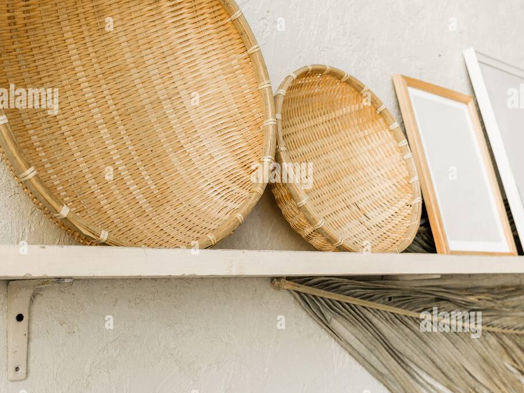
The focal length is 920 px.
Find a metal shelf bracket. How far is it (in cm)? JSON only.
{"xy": [22, 322], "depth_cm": 122.8}
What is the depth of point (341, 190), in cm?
147.0
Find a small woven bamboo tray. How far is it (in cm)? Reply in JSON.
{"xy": [343, 165], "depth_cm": 149.1}
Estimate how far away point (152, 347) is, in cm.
132.7
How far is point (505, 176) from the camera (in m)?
1.731
